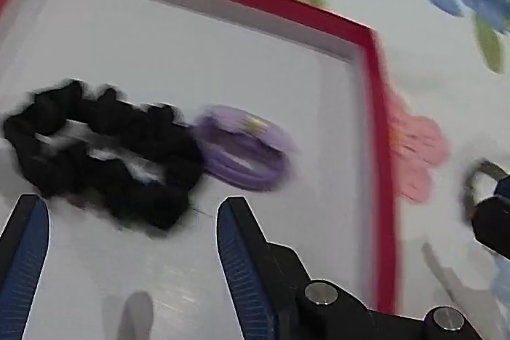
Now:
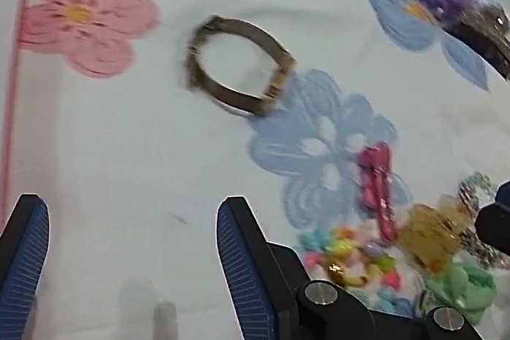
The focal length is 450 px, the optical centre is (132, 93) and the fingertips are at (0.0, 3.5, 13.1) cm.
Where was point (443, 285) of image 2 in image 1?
out of view
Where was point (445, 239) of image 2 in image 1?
out of view
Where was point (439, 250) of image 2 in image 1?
out of view
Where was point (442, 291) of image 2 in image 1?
out of view
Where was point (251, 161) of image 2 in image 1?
[493, 294]
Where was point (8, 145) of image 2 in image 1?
[384, 271]
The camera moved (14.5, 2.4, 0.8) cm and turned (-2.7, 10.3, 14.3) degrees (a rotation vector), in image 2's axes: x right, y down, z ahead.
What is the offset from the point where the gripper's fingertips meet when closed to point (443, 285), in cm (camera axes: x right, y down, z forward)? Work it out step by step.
Match in image 1: out of view, so can't triangulate
Estimated depth ≈ 18.3 cm
Right of the camera ≈ 16.8 cm
Down from the camera ≈ 10.3 cm
From the fingertips = (right, down, depth) − fingertips = (16.8, 10.3, 18.3) − (0.0, 3.5, 13.1) = (16.8, 6.8, 5.2) cm
Is that point where the fingertips would close? no
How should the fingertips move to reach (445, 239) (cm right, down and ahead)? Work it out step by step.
Match in image 1: out of view, so can't triangulate
Estimated depth ≈ 18.6 cm
Right of the camera ≈ 16.6 cm
Down from the camera ≈ 7.7 cm
From the fingertips = (right, down, depth) − fingertips = (16.6, 7.7, 18.6) − (0.0, 3.5, 13.1) = (16.6, 4.2, 5.5) cm
Is that point where the fingertips would close? no
